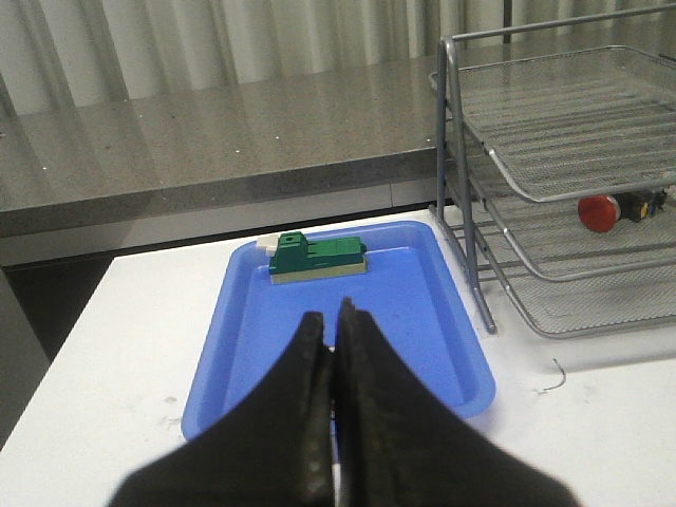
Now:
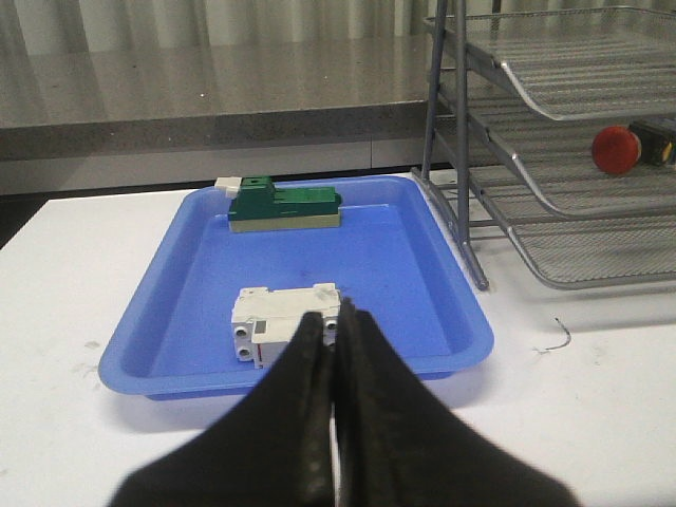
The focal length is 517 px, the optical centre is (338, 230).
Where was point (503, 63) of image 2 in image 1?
[491, 152]
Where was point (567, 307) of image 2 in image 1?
[564, 348]
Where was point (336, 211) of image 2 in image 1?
[362, 260]
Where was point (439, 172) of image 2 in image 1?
[454, 207]
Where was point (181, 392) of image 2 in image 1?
hidden
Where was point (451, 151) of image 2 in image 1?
[459, 203]
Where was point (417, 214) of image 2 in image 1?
[433, 262]
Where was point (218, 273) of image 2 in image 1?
[265, 325]
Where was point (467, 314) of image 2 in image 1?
[474, 364]
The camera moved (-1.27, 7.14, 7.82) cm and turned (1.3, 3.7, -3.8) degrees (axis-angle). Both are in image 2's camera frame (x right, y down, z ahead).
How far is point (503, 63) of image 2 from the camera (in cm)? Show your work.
Match in image 1: (491, 152)
Lens distortion: small
Corrected for the turn = (491, 152) rotated by (-1.3, -3.7, 3.8) degrees = (459, 174)
Disparity in y = 174 − 63 = 111 px
Pixels from centre = 174 − 230 = -56 px
Depth = (focal length × move down − pixels from centre × move ahead) ÷ disparity = (517 × 7.14 − (-56) × 7.82) ÷ 111 = (3691.38 − (-437.92)) ÷ 111 = 4129.3 ÷ 111 = 37.2 cm
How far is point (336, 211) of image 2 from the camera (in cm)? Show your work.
Match in image 1: (362, 260)
Lens distortion: small
Corrected for the turn = (362, 260) rotated by (-1.3, -3.7, 3.8) degrees = (326, 272)
Disparity in y = 272 − 211 = 61 px
Pixels from centre = 272 − 230 = 42 px
Depth = (focal length × move down − pixels from centre × move ahead) ÷ disparity = (517 × 7.14 − 42 × 7.82) ÷ 61 = (3691.38 − 328.44) ÷ 61 = 3362.94 ÷ 61 = 55.1 cm
